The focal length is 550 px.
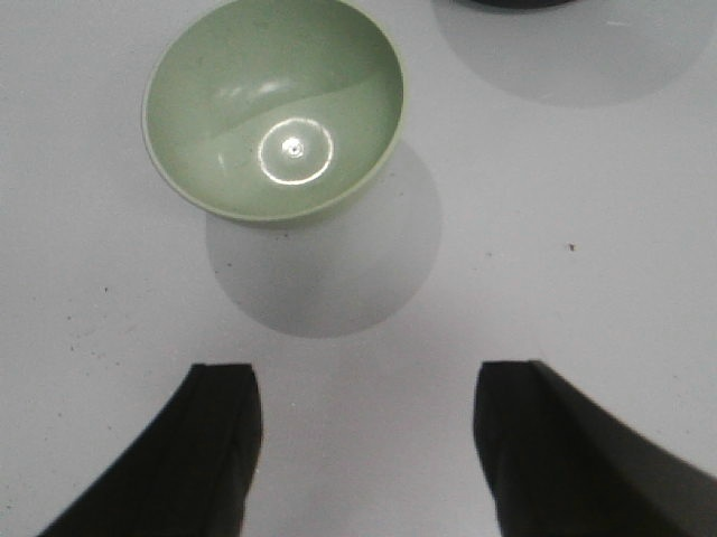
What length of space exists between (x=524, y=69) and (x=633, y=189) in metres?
0.099

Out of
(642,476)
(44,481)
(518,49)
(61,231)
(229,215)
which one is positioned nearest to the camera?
(642,476)

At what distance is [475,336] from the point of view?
0.292 metres

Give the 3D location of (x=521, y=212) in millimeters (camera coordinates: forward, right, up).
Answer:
(313, 94, 25)

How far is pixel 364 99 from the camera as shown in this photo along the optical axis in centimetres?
33.2

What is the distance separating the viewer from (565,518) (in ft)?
0.248

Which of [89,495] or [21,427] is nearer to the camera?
[89,495]

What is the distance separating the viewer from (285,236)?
1.045 feet

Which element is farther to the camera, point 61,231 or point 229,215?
point 61,231

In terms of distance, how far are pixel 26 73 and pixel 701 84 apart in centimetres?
42.7

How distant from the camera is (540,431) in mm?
88

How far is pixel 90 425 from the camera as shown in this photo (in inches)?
11.45

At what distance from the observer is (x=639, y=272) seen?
0.296 meters

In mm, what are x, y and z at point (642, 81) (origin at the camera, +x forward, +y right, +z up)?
(335, 173, 105)

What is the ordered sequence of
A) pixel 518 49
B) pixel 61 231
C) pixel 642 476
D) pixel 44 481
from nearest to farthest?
pixel 642 476, pixel 44 481, pixel 61 231, pixel 518 49

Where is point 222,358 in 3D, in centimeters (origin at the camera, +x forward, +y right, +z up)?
(29.7, -7.1, -5.5)

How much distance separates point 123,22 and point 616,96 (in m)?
0.324

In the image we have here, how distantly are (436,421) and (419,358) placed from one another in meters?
0.032

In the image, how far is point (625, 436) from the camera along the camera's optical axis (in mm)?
83

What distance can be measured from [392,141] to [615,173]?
0.137m

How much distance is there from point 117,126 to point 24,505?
0.721 feet

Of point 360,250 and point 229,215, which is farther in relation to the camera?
point 360,250

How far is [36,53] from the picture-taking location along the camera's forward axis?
37.5 cm
